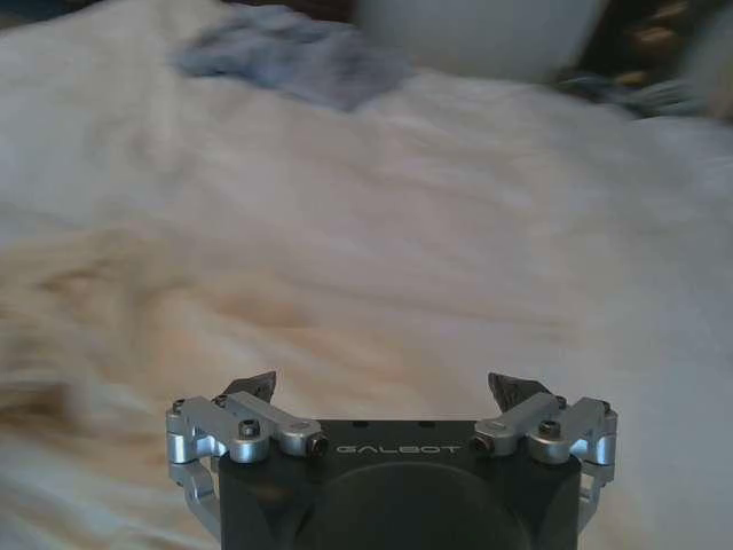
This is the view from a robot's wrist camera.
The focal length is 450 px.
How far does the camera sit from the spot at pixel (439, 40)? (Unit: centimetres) I'd estimate 317.8 cm.
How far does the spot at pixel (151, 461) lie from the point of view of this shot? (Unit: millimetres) 313 mm from the camera.
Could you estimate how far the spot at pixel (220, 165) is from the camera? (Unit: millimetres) Depth: 669 mm.
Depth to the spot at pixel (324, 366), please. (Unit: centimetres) 42.7 cm or so.
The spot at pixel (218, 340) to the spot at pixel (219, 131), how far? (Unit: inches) Around 18.6 in, point to point.
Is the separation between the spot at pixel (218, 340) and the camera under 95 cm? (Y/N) Y.
